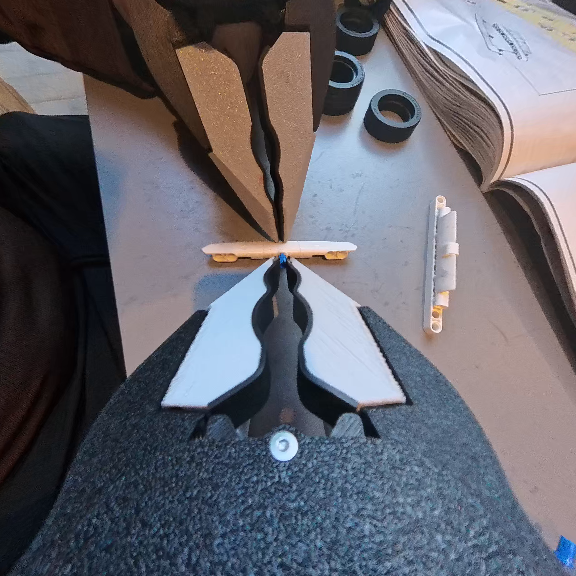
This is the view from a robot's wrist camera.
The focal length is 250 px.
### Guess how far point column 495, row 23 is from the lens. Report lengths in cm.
22 centimeters

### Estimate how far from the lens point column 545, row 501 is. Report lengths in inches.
6 inches

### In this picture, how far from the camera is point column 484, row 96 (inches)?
7 inches

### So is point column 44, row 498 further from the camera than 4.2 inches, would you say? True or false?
true

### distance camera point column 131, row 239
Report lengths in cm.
16 centimeters

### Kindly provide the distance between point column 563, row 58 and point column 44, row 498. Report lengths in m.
0.52 meters

